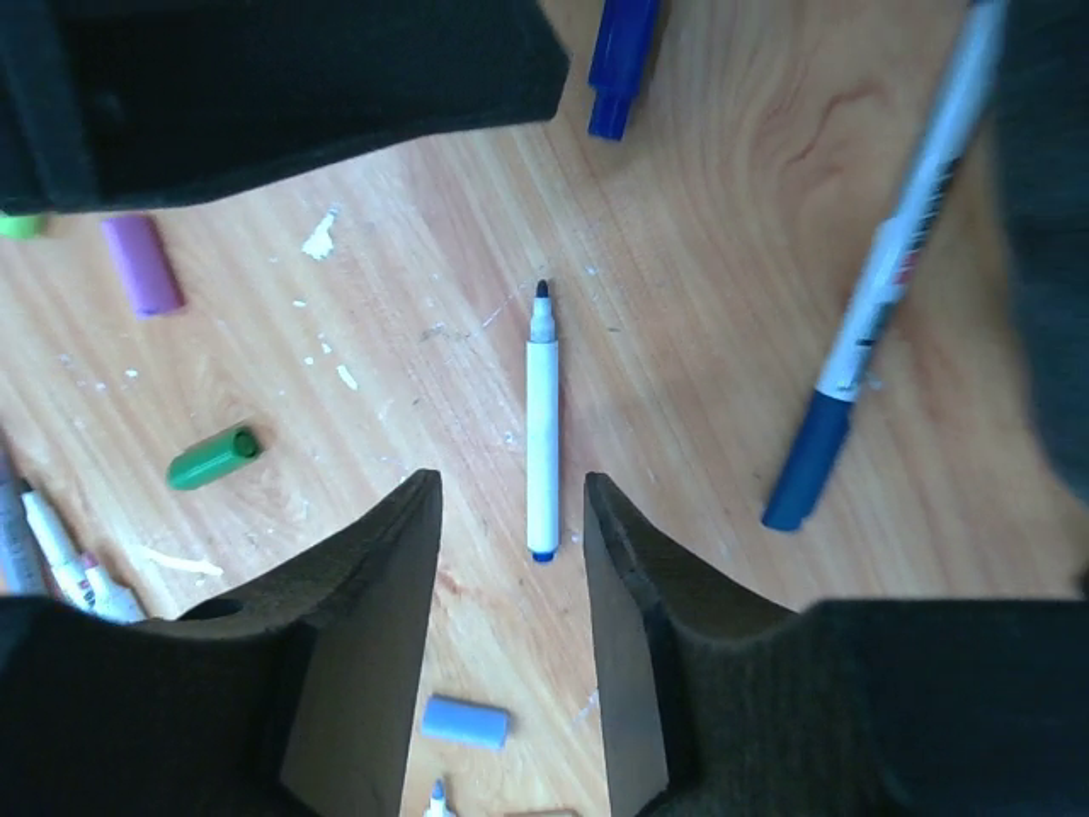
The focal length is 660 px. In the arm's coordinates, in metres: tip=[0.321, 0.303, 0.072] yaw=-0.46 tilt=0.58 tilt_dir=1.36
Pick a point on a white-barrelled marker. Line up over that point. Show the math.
White-barrelled marker: at (541, 349)
Spot straight below the gripper: (543, 423)
Gap right in the image ≈ -0.001 m
Gap up in the image ≈ 0.022 m
Image right, in the arm's axes = (cos(yaw), sin(yaw)) = (cos(-0.46), sin(-0.46)) = (0.896, -0.444)
Image up, in the arm's axes = (-sin(yaw), cos(yaw)) = (0.444, 0.896)
Move = gap right × image right + gap up × image up = -0.001 × (0.896, -0.444) + 0.022 × (0.444, 0.896) = (0.009, 0.020) m
New position = tip + move = (0.321, 0.303) + (0.009, 0.020) = (0.330, 0.323) m
Distance to move = √(0.009² + 0.020²) = 0.022 m
Lined up already (within 0.02 m)? 0.022 ≥ 0.02, so no
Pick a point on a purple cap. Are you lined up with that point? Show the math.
Purple cap: at (133, 242)
Spot straight below the gripper: (543, 423)
Gap right in the image ≈ -0.125 m
Gap up in the image ≈ 0.051 m
Image right, in the arm's axes = (cos(yaw), sin(yaw)) = (cos(-0.46), sin(-0.46)) = (0.896, -0.444)
Image up, in the arm's axes = (-sin(yaw), cos(yaw)) = (0.444, 0.896)
Move = gap right × image right + gap up × image up = -0.125 × (0.896, -0.444) + 0.051 × (0.444, 0.896) = (-0.089, 0.101) m
New position = tip + move = (0.321, 0.303) + (-0.089, 0.101) = (0.232, 0.404) m
Distance to move = √((-0.089)² + 0.101²) = 0.135 m
Lined up (within 0.02 m)? 0.135 ≥ 0.02, so no
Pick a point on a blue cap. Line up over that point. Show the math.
Blue cap: at (625, 33)
Spot straight below the gripper: (543, 423)
Gap right in the image ≈ 0.020 m
Gap up in the image ≈ 0.100 m
Image right, in the arm's axes = (cos(yaw), sin(yaw)) = (cos(-0.46), sin(-0.46)) = (0.896, -0.444)
Image up, in the arm's axes = (-sin(yaw), cos(yaw)) = (0.444, 0.896)
Move = gap right × image right + gap up × image up = 0.020 × (0.896, -0.444) + 0.100 × (0.444, 0.896) = (0.062, 0.081) m
New position = tip + move = (0.321, 0.303) + (0.062, 0.081) = (0.383, 0.384) m
Distance to move = √(0.062² + 0.081²) = 0.102 m
Lined up already (within 0.02 m)? 0.102 ≥ 0.02, so no
